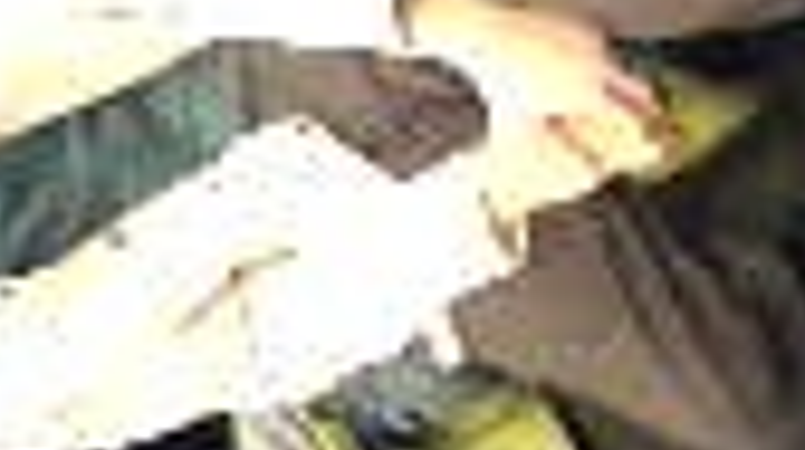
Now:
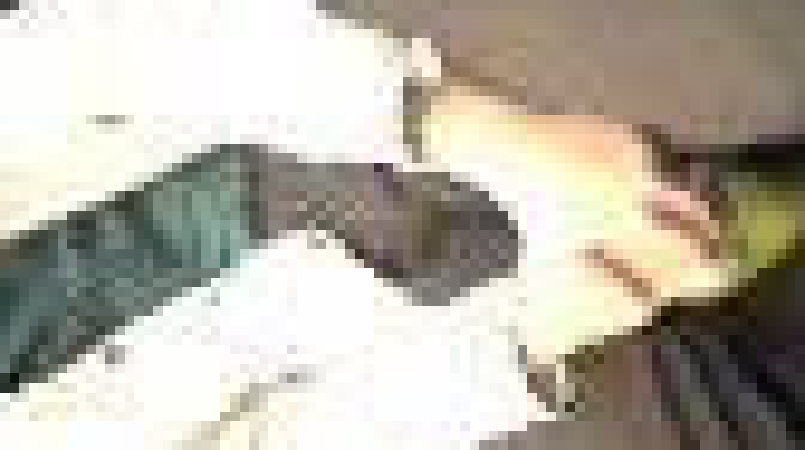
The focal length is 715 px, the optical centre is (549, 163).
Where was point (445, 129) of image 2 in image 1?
[429, 17]
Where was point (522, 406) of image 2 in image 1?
[485, 265]
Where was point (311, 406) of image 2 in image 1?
[295, 280]
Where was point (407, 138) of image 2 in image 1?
[398, 25]
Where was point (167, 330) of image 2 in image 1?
[167, 215]
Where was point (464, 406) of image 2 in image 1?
[435, 270]
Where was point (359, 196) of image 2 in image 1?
[343, 83]
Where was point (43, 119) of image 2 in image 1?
[55, 17]
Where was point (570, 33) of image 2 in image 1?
out of view
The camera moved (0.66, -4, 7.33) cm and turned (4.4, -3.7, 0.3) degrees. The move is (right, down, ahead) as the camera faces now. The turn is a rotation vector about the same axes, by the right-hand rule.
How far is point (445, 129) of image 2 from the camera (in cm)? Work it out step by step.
In image 1: (429, 17)
Lens distortion: small
Without the rotation = (429, 17) rotated by (-4.4, 3.7, -0.3) degrees = (477, 75)
Shift in y = 75 − 129 = -54 px
Pixels from centre = 75 − 163 = -88 px
Depth = (focal length × move down − pixels from centre × move ahead) / shift = (715 × (-4) − (-88) × 7.33) / (-54) = (-2860 − (-645.04)) / (-54) = -2214.96 / (-54) = 41.0 cm
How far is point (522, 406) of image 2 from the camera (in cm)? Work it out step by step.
In image 1: (485, 265)
Lens distortion: too large to triangulate
Estimated depth ≈ 42.7 cm
